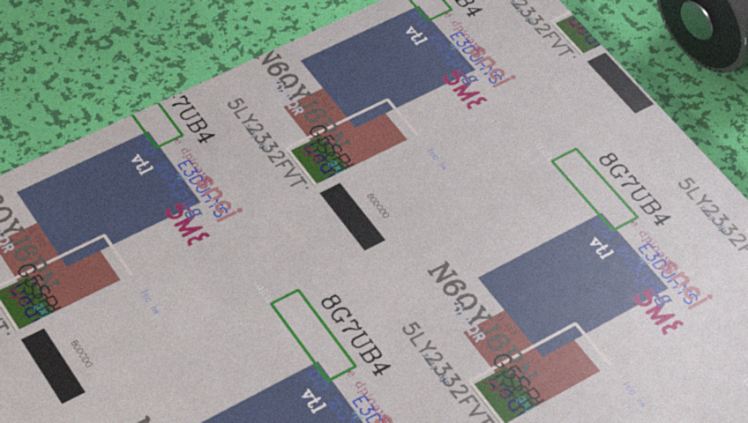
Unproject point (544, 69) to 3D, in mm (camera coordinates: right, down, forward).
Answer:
(45, -37, 528)

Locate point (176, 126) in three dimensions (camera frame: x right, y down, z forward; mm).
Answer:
(-50, -22, 515)

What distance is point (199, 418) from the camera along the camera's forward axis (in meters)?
0.462

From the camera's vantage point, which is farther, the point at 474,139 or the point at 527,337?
the point at 474,139

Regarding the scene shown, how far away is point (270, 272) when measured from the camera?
488 millimetres

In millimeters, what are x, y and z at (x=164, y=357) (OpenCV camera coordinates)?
(-49, 34, 472)

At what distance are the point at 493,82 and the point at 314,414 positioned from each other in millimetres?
111

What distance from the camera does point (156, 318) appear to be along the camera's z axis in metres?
0.479

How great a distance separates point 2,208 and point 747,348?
184 mm

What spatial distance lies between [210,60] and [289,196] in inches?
2.39

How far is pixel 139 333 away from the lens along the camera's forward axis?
476mm

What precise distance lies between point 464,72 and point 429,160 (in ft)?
0.102

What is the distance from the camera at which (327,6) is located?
55.7 centimetres

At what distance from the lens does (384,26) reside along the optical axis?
21.13 inches

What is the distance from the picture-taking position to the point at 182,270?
48.8cm

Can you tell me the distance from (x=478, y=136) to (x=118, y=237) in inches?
3.73

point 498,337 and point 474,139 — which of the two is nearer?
point 498,337

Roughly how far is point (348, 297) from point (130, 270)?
0.175 ft

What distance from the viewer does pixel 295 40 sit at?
53.5 centimetres

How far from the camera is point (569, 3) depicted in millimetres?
559
